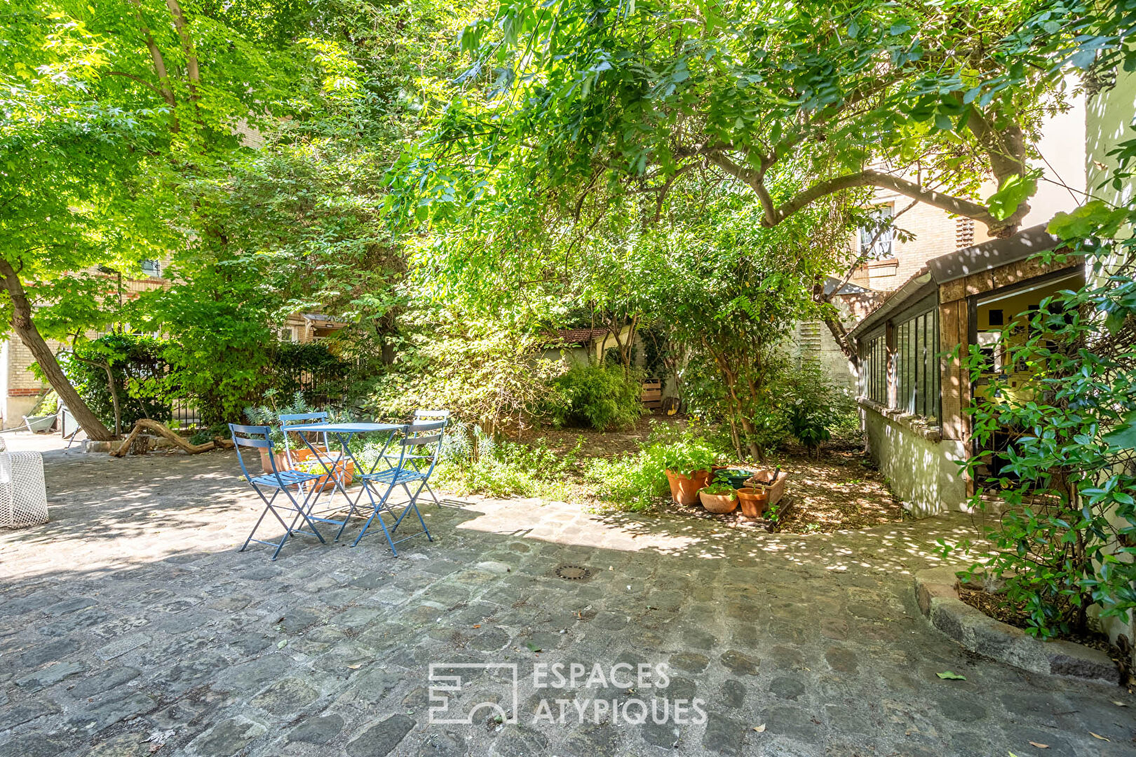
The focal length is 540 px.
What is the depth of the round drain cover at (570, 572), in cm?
409.8
